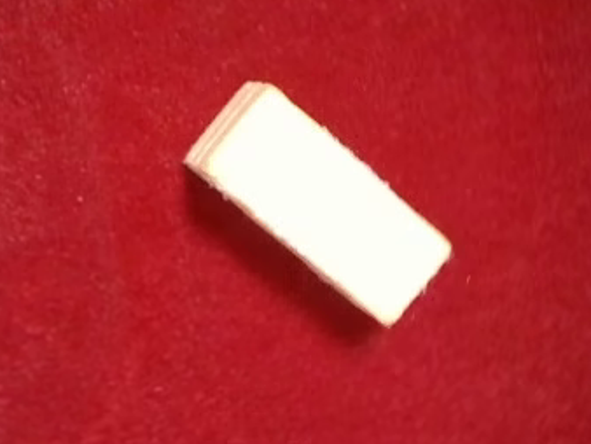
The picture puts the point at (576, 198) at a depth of 0.307 m.
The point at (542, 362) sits 0.313 m from the camera.
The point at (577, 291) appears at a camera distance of 0.311 m.
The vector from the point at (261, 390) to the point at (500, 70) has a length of 0.112 m.
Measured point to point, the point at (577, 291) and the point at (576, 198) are 0.028 m apart.
